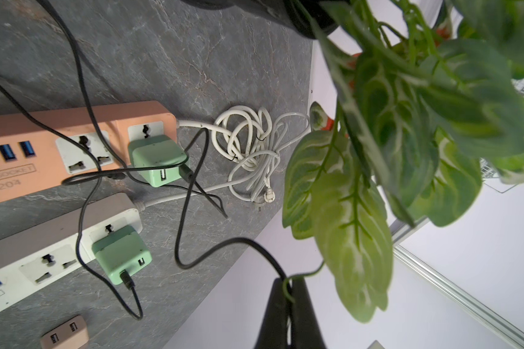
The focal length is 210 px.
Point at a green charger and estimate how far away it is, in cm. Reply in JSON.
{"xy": [120, 252], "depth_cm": 22.4}
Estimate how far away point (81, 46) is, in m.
0.167
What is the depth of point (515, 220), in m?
0.437
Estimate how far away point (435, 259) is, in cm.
67.0
